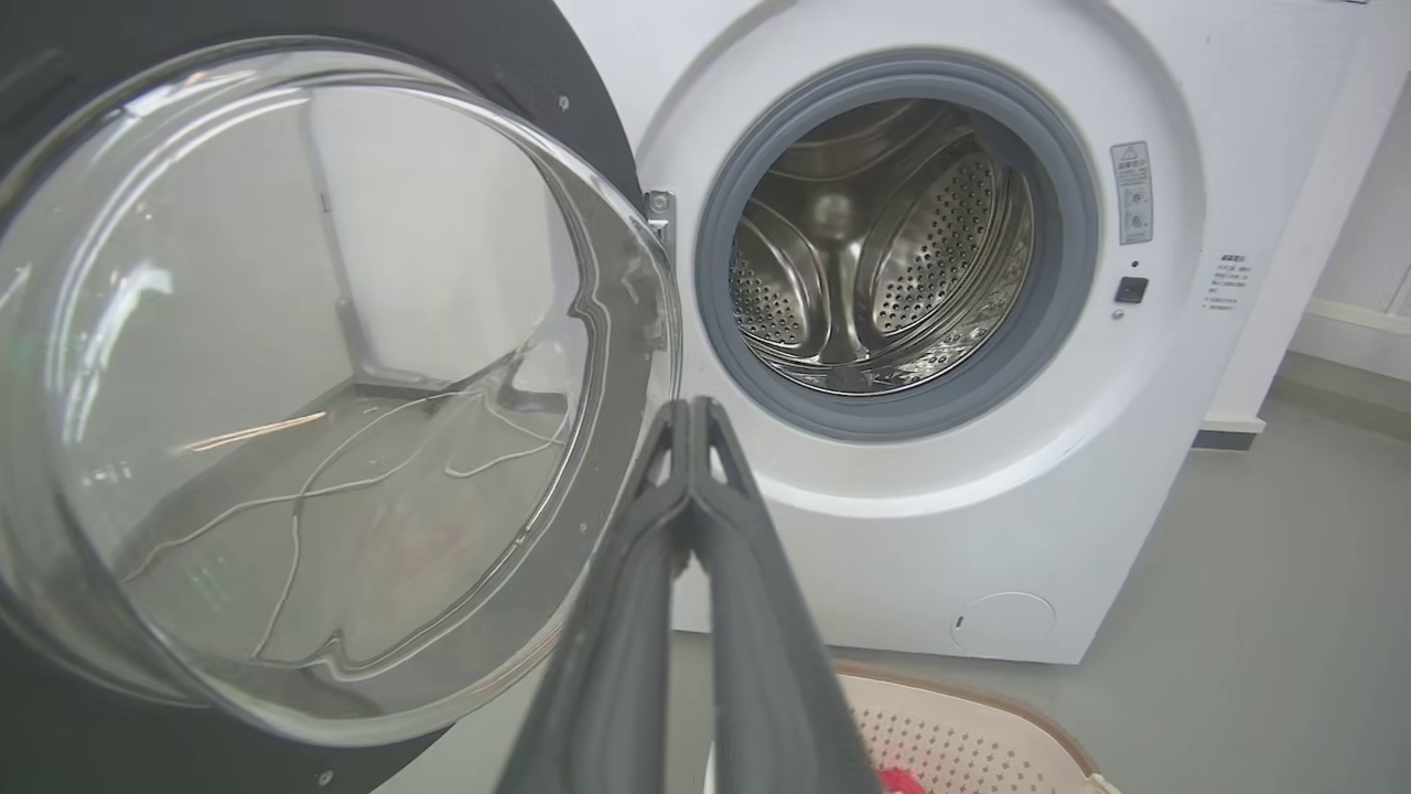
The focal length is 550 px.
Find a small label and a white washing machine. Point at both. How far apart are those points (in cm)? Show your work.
Small label: at (1129, 152), depth ~ 41.2 cm
White washing machine: at (879, 194), depth ~ 80.0 cm
Offset in the image plane ~ 12.2 cm
Depth offset = 80.0 - 41.2 = 38.8 cm
Distance = sqrt(offset in the image plane**2 + depth offset**2) = sqrt(12.2**2 + 38.8**2) = 40.7 cm
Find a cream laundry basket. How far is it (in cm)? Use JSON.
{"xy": [977, 746], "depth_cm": 48.4}
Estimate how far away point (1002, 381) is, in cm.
50.7
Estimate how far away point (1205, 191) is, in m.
0.400
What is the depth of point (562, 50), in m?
0.309
